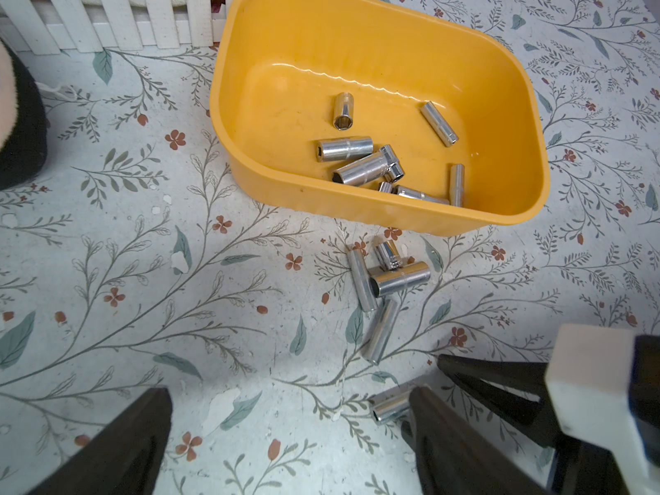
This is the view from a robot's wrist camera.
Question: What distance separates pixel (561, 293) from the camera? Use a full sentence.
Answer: Pixel (561, 293) has a depth from the camera of 28.1cm.

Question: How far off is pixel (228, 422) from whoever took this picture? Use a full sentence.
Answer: The estimated depth of pixel (228, 422) from the camera is 17.5cm.

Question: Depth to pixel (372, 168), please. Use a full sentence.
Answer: The camera is separated from pixel (372, 168) by 24.2cm.

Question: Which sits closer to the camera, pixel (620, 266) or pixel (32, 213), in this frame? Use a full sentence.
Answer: Of pixel (620, 266) and pixel (32, 213), the shallower in depth is pixel (32, 213).

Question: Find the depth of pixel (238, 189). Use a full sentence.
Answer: From the lens, pixel (238, 189) is about 21.8cm away.

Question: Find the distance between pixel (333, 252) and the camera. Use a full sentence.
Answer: The range from the camera to pixel (333, 252) is 22.8cm.

